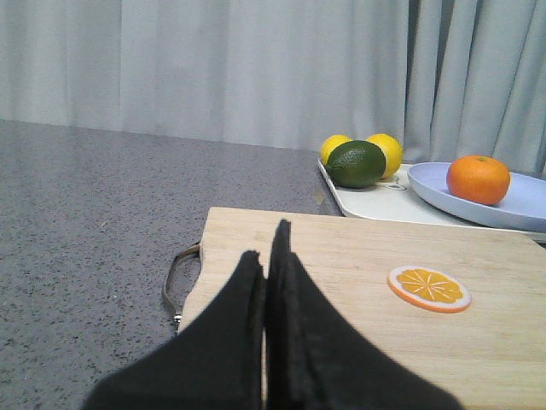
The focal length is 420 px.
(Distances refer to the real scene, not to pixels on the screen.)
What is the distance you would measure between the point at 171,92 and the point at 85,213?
38.1cm

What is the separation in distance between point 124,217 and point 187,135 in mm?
378

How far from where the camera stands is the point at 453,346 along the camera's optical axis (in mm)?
251

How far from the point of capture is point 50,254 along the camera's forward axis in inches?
13.00

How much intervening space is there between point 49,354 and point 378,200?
41.4 centimetres

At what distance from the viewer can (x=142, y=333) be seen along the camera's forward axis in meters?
0.252

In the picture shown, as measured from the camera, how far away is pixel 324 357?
0.224ft

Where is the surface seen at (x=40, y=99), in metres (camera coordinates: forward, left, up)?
(0.728, 0.402, 0.149)

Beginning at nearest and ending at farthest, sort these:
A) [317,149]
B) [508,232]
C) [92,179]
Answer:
[508,232] → [92,179] → [317,149]

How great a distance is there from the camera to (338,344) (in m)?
0.073

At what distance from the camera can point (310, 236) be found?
1.240ft

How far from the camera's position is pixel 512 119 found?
0.794m

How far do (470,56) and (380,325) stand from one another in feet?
2.190

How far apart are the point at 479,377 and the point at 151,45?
669 mm

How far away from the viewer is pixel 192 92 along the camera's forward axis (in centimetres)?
74.2

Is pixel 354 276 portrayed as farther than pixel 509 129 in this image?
No

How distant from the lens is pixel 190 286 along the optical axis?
306mm

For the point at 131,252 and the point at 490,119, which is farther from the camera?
the point at 490,119

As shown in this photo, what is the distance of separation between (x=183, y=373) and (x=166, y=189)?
45.6cm

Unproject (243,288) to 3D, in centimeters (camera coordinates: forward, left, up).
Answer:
(9.8, 0.7, -2.4)

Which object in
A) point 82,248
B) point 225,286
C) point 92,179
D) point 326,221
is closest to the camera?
point 225,286

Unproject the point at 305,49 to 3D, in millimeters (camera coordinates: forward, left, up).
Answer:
(731, -56, 237)

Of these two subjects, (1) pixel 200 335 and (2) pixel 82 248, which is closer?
(1) pixel 200 335
